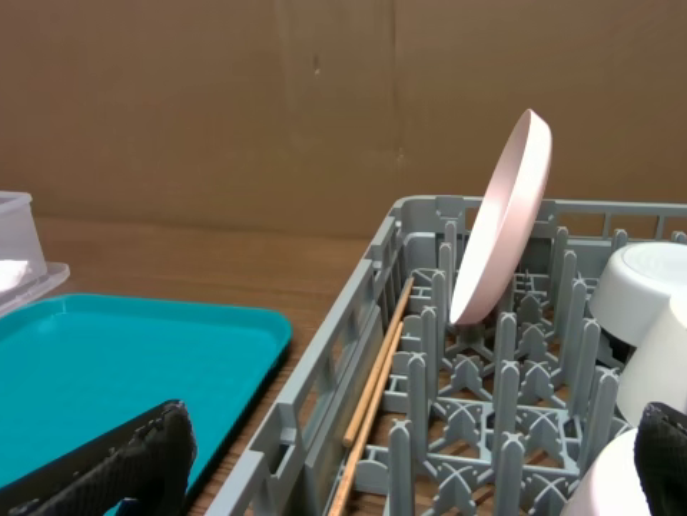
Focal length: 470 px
### How far must I push the gripper forward so the fingertips line up with the teal tray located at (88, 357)? A rough figure will do. Reply in plain English.
27 cm or so.

### The gripper needs to line up with the teal tray; what side-to-side move does that take? A rough figure will do. Reply in plain English.
Estimate: 30 cm left.

